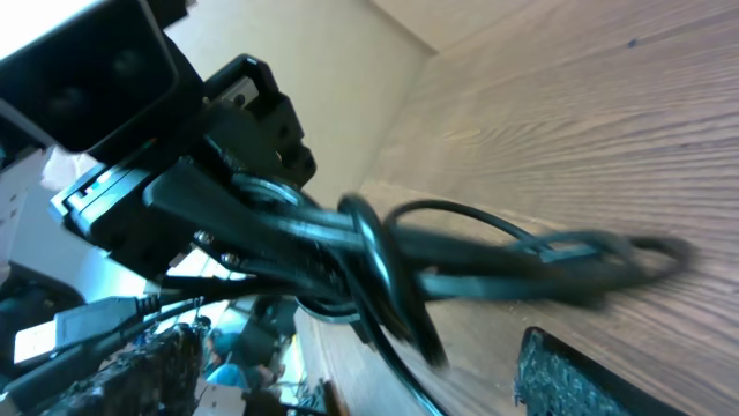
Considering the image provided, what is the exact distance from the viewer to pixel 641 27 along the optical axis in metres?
0.393

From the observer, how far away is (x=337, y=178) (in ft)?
3.361

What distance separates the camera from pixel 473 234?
47.7cm

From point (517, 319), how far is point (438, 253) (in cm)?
31.9

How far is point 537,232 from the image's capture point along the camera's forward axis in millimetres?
387

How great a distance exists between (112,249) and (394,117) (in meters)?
0.967

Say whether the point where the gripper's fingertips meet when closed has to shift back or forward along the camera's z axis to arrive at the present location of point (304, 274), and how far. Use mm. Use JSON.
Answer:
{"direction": "forward", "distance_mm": 36}

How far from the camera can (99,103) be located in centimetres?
10.7

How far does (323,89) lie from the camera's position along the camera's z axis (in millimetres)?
998

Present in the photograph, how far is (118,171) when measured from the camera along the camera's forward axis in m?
0.135

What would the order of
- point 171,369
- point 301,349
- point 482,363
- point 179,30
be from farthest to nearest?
point 179,30, point 301,349, point 482,363, point 171,369

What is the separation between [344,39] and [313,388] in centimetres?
83.9

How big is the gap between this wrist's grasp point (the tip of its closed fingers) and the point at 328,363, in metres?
0.639

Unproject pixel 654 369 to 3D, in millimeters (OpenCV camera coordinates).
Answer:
(187, 106, 242)

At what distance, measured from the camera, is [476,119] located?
0.621m

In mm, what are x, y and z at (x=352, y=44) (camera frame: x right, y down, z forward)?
(-37, -433, 1005)

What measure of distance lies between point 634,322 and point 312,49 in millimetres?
933

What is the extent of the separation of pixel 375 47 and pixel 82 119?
100.6 cm

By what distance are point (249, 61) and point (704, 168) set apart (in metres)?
0.320

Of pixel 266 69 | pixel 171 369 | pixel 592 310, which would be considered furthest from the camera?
pixel 592 310

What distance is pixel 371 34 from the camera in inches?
39.87

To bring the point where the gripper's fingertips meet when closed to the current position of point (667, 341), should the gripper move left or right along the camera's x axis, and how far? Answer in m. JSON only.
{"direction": "right", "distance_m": 0.197}

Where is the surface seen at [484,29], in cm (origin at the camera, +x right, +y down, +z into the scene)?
(24.5, -36.7, 77.6)

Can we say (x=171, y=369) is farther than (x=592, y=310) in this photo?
No

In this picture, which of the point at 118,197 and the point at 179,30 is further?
the point at 179,30

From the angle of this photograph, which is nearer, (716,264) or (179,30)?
(716,264)

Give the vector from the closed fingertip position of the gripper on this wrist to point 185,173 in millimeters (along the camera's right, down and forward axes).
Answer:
(-63, -46, 36)
